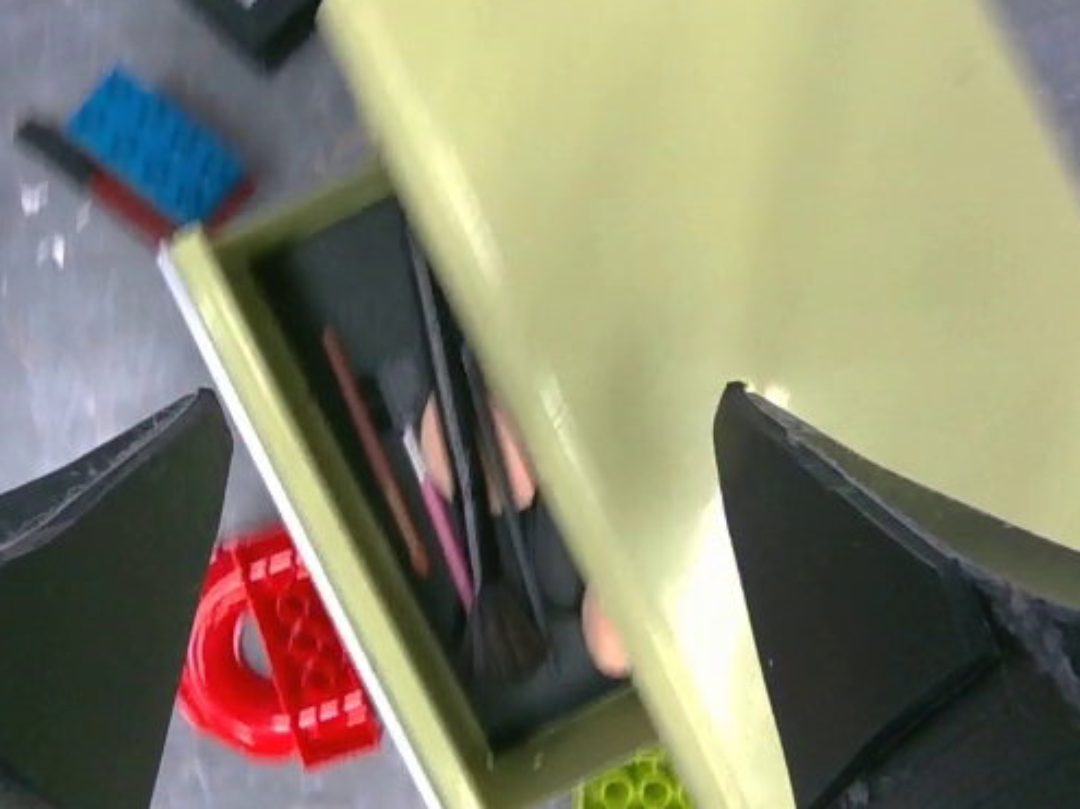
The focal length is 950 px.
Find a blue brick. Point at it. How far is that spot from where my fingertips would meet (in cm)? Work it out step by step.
Where the fingertips would meet: pixel (469, 412), depth ≈ 15.0 cm
Blue brick: pixel (134, 129), depth ≈ 36.7 cm
Forward = object depth - fingertip depth = 36.7 - 15.0 = 21.7 cm
Right of the fingertips ≈ -13.3 cm
Down from the fingertips ≈ -8.6 cm
Distance = sqrt(forward^2 + right^2 + down^2) = sqrt(21.7^2 + (-13.3)^2 + (-8.6)^2) = 26.9 cm
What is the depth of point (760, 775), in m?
0.232
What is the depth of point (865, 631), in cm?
9.2
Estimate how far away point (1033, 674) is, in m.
0.064
